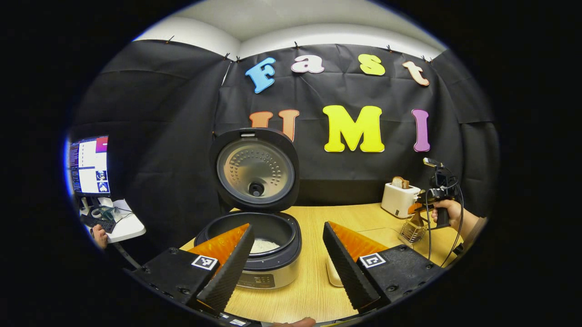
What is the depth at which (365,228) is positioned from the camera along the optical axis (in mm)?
462

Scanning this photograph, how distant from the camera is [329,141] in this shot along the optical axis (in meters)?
0.74

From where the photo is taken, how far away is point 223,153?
298 millimetres

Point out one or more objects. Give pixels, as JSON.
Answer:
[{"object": "open rice cooker", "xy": [255, 245]}]

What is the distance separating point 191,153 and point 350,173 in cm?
93.7

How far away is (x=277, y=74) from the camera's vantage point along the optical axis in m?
0.81

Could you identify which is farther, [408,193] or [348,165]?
[348,165]

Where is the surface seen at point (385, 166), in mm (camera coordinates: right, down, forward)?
(517, 13, 659)

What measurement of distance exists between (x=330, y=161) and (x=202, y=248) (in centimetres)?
72.8

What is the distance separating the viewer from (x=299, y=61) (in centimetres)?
75.6

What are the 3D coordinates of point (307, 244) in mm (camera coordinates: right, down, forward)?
(57, 293, 400)

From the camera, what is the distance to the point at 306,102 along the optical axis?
77.1 cm

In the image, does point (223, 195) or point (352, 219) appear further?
point (352, 219)

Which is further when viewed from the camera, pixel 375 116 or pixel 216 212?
pixel 216 212

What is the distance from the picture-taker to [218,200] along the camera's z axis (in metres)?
0.90

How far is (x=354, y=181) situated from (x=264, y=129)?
62.4 cm

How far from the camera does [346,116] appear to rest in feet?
2.29

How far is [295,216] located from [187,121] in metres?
0.89
